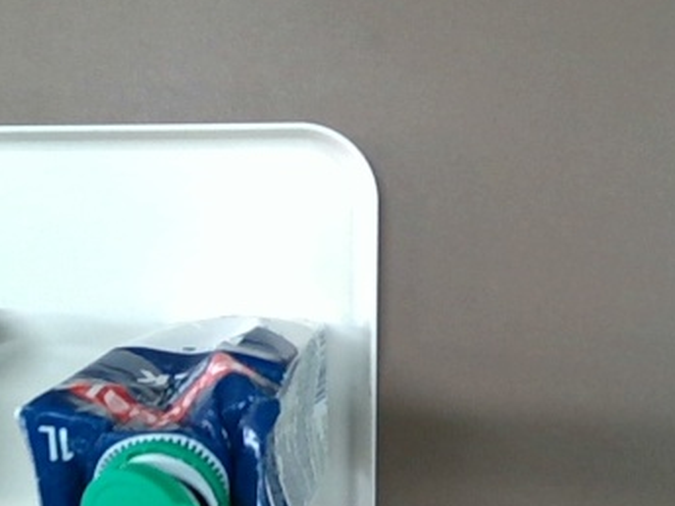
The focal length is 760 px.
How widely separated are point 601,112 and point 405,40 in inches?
3.68

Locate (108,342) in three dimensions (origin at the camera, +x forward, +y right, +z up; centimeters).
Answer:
(35.0, -10.7, -4.2)

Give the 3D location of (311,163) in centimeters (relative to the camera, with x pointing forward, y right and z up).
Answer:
(34.8, -1.2, 3.9)

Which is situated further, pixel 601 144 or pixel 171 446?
pixel 601 144

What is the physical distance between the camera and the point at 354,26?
1.148ft

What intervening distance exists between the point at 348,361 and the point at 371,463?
48 millimetres

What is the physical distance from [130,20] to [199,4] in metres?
0.032

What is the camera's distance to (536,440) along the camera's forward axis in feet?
1.148

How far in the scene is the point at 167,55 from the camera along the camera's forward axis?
0.350 m

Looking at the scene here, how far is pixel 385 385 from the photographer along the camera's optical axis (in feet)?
1.147

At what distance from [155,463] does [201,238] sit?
19.8 centimetres

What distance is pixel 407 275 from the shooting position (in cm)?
35.0

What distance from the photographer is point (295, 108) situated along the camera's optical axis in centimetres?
35.0

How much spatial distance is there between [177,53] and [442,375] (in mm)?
189

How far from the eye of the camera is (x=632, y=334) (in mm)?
350

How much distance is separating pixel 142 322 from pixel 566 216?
200 millimetres

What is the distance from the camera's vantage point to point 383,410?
350 millimetres

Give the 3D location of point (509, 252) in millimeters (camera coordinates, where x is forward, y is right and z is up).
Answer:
(350, 78, 0)

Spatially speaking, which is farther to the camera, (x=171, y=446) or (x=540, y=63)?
(x=540, y=63)

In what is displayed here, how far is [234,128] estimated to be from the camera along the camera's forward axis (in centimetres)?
34.3

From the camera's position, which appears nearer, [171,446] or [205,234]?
[171,446]
